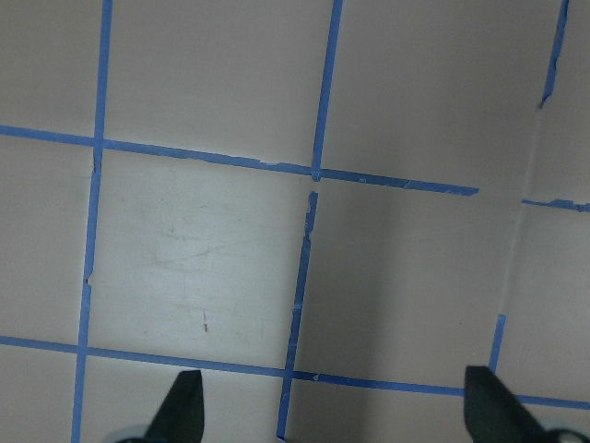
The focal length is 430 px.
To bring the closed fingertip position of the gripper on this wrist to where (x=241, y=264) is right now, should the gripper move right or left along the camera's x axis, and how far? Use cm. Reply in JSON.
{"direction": "left", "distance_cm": 7.7}

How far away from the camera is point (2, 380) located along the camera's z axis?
498 millimetres

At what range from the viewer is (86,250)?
48.1cm

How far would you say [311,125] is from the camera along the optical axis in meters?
0.470

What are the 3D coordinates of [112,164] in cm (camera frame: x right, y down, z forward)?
(-20.3, -6.4, 47.0)

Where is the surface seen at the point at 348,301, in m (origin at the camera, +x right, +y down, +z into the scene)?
(0.059, 0.091, 0.497)

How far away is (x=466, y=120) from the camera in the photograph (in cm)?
47.4

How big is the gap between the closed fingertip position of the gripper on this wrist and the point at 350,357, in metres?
0.363

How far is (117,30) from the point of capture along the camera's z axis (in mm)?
453

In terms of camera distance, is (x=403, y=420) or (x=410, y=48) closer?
(x=410, y=48)

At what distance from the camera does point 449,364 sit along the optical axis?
0.510m

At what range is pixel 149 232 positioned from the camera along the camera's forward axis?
48.1 cm

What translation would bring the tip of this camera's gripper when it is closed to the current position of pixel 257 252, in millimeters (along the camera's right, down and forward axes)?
(-58, -24, 327)

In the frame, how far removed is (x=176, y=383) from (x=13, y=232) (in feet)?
1.453

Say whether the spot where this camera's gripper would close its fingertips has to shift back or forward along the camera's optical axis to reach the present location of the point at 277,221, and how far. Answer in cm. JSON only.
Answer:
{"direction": "forward", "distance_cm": 32.3}

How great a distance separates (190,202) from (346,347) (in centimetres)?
24.6

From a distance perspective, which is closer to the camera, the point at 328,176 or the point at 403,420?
the point at 328,176

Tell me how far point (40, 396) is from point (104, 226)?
220 mm

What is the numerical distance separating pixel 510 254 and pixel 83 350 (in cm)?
50.7

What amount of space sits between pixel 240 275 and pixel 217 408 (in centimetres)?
16.5

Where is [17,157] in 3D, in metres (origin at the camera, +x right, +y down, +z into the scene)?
(-0.307, -0.072, 0.466)

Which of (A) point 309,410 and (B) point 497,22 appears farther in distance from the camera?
(A) point 309,410

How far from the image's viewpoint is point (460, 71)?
1.532ft

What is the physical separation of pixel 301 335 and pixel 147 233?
0.696 feet

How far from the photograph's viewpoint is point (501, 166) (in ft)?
1.579
